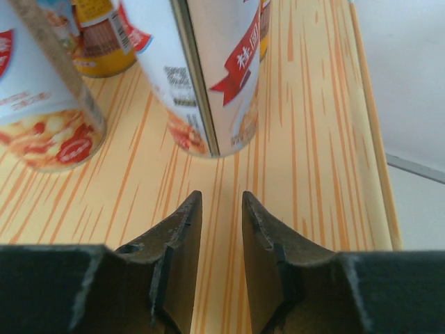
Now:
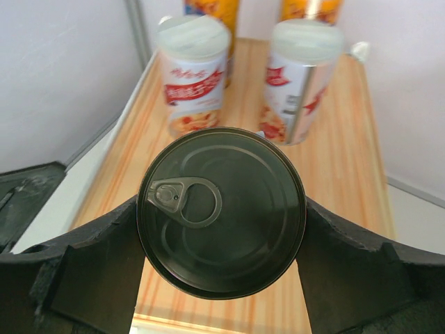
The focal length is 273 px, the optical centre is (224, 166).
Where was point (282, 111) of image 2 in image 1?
[174, 102]
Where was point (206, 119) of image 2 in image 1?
[43, 131]
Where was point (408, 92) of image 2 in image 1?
[432, 42]
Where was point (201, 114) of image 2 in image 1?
[20, 125]
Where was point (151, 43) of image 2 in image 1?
hidden
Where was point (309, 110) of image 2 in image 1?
[226, 94]
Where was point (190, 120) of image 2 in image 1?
[7, 137]
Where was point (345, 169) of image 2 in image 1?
[318, 198]
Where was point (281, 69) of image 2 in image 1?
[122, 8]
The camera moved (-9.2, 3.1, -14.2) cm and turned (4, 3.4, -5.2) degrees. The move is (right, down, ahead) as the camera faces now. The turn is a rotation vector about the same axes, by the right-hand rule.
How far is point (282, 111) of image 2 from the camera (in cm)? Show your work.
In image 1: (174, 102)
Lens distortion: small
Corrected for the turn = (174, 102) rotated by (-4, -3.4, 5.2) degrees = (163, 116)
Disparity in x = 163 − 282 = -119 px
Pixels from centre = 163 − 224 = -61 px
Depth = (focal length × move right − pixels from centre × move ahead) / disparity = (273 × (-9.2) − (-61) × (-14.2)) / (-119) = (-2511.6 − 866.2) / (-119) = -3377.8 / (-119) = 28.4 cm
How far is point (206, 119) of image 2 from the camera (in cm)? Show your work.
In image 1: (43, 131)
Lens distortion: small
Corrected for the turn = (43, 131) rotated by (-4, -3.4, 5.2) degrees = (24, 132)
Disparity in x = 24 − 206 = -182 px
Pixels from centre = 24 − 224 = -200 px
Depth = (focal length × move right − pixels from centre × move ahead) / disparity = (273 × (-9.2) − (-200) × (-14.2)) / (-182) = (-2511.6 − 2840) / (-182) = -5351.6 / (-182) = 29.4 cm
